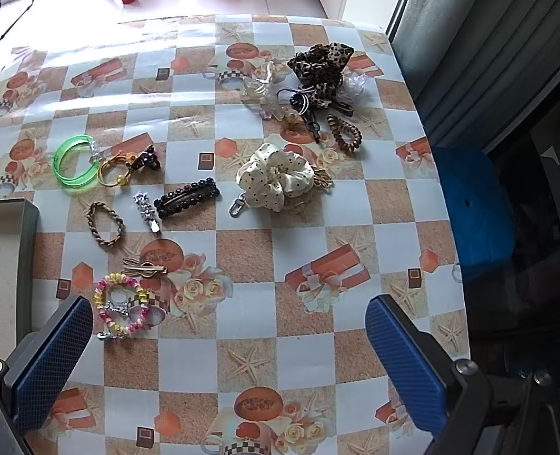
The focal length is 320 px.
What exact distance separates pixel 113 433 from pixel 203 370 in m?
0.138

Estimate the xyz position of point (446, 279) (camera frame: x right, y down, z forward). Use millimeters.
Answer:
(229, 73, 396)

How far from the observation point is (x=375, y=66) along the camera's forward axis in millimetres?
500

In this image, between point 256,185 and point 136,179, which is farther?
point 136,179

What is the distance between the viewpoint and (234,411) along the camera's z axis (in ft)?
1.034

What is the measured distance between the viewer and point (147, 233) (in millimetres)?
366

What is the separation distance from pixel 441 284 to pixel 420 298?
0.131ft

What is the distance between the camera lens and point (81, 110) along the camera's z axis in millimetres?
408

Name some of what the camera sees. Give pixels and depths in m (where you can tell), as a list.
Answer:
- leopard-print scrunchie [317,64]: 0.431 m
- black beaded barrette [187,196]: 0.382 m
- braided bracelet [105,224]
- gold hair clip [145,266]: 0.351 m
- cream polka-dot scrunchie [275,178]: 0.384 m

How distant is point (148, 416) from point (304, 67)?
1.652 feet

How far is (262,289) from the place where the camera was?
364 mm

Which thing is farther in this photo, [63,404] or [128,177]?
[128,177]

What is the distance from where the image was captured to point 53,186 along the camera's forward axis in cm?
36.6

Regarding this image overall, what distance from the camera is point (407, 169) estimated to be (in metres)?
0.443

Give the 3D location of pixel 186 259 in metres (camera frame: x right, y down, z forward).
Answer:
(-0.108, 0.038, 0.363)

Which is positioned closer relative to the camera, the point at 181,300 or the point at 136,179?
the point at 181,300

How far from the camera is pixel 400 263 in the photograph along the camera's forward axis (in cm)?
39.7

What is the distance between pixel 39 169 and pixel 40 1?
198.7 centimetres
